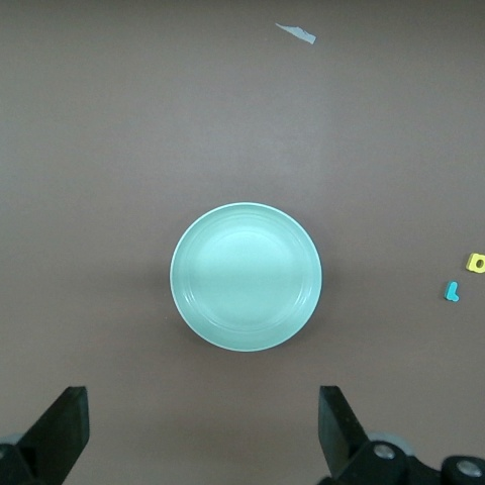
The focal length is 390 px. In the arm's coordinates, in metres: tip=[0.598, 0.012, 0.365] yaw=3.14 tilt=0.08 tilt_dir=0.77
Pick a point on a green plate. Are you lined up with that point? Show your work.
Green plate: at (245, 267)
Spot straight below the gripper: (236, 254)
Gap right in the image ≈ 0.011 m
Gap up in the image ≈ -0.017 m
Image right, in the arm's axes = (cos(yaw), sin(yaw)) = (cos(3.14), sin(3.14)) = (-1.000, 0.002)
Image up, in the arm's axes = (-sin(yaw), cos(yaw)) = (-0.002, -1.000)
Move = gap right × image right + gap up × image up = 0.011 × (-1.000, 0.002) + (-0.017) × (-0.002, -1.000) = (-0.011, 0.017) m
Goal = tip + move = (0.598, 0.012) + (-0.011, 0.017) = (0.587, 0.029) m
Length of the move = √((-0.011)² + 0.017²) = 0.02025 m
Lined up (within 0.02 m)? 0.02025 ≥ 0.02, so no
